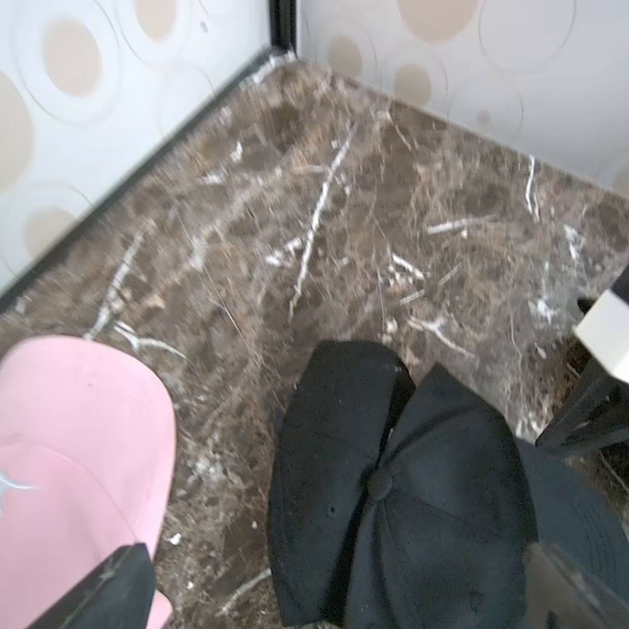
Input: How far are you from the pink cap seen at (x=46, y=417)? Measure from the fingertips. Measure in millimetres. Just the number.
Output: 266
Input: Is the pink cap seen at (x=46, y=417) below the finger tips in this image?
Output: no
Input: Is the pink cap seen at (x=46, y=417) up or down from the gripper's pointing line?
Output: down
